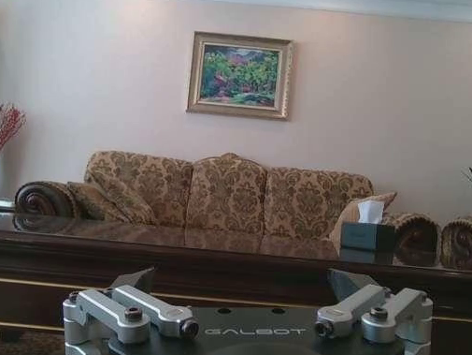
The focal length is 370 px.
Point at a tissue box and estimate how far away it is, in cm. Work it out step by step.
Location: (364, 236)
Endpoints: (341, 234), (395, 239)
Span in the image = √((395 - 341)² + (239 - 234)²) = 54 px
Physical span ≈ 15.4 cm
Depth = focal length · physical span / span in the image = 370 · 15.4 / 54 = 105.5 cm
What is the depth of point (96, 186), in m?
1.985
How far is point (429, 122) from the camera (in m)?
2.760
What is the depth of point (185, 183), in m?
2.466
